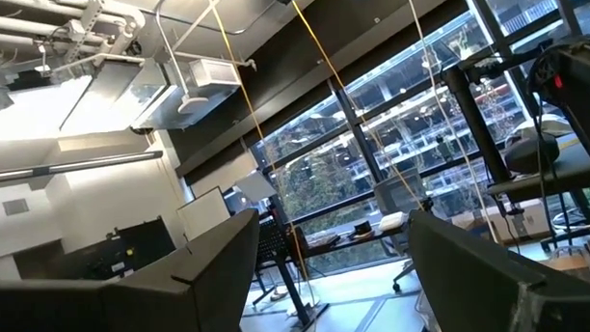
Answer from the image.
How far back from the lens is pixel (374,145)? Around 3.18 m
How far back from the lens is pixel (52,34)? Around 2.22 m
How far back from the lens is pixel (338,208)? Around 3.44 m
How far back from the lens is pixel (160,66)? Around 2.96 m
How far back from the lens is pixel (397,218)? Around 1.86 m
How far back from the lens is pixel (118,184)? Around 3.76 m
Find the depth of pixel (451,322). Around 0.08 m
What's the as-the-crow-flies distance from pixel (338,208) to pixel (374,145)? Around 0.80 m
